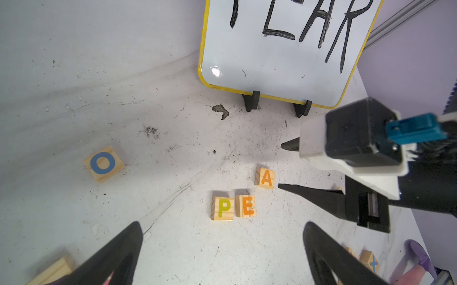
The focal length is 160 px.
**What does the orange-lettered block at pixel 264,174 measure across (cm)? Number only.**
3.4

